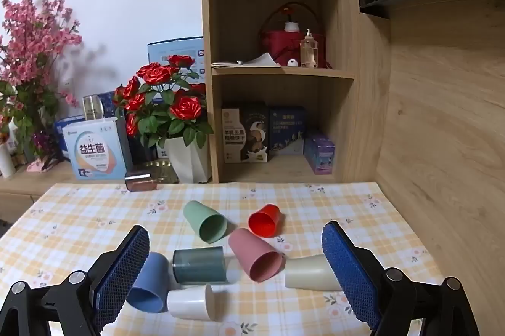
<question>To swap the places of the white cup located at (193, 302) and the beige cup located at (306, 273), which way in the image must the white cup located at (193, 302) move, right or left?</question>
<answer>right</answer>
<question>In a y-up frame laid over the photo, is the y component of the offset vector from the green cup located at (198, 213) toward the beige cup located at (306, 273) negative or positive?</question>
<answer>negative</answer>
<question>Going to the white cup located at (193, 302) after the beige cup located at (306, 273), would the gripper head left or right?</question>
<answer>left</answer>
